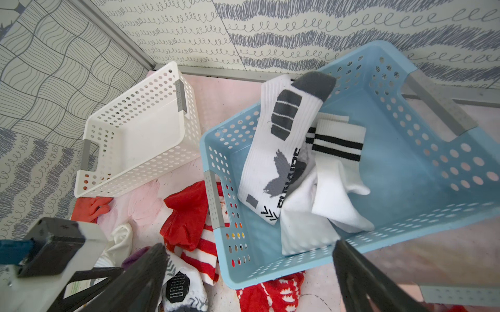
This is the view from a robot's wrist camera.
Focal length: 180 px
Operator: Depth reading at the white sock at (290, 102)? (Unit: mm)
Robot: Estimated at 222 millimetres.
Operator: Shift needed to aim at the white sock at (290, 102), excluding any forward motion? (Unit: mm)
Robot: Correction is 53 millimetres to the right and 42 millimetres up.
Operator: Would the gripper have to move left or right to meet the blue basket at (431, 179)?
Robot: I'd say right.
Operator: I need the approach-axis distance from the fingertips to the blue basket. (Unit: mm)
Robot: Looks like 127 millimetres.
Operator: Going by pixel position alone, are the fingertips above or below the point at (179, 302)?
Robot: The fingertips appear above the point at (179, 302) in the picture.
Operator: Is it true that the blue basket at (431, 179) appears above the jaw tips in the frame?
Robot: Yes.
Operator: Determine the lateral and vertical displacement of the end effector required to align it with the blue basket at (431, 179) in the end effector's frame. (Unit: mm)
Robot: Aligning the claw with the blue basket at (431, 179) in the tool frame takes 236 millimetres to the right and 42 millimetres down.
